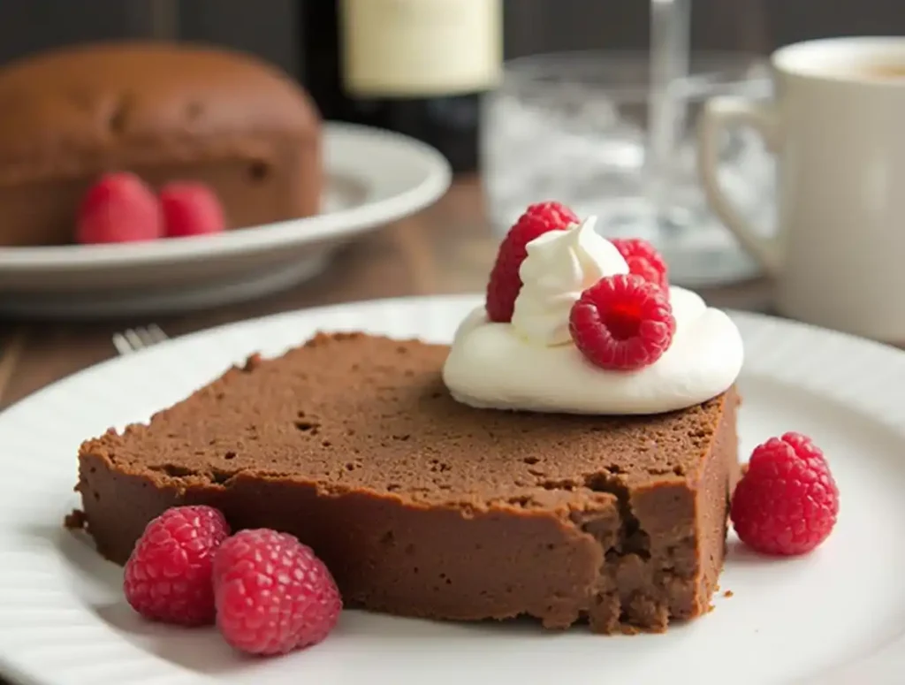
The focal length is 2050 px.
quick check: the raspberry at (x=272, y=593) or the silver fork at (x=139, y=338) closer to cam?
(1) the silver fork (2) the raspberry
(2) the raspberry
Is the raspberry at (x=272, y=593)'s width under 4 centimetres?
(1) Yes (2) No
(1) Yes
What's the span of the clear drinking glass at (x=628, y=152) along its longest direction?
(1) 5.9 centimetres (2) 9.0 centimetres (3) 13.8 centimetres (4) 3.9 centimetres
(2) 9.0 centimetres
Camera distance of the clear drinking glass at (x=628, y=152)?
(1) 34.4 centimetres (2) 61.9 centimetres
(2) 61.9 centimetres
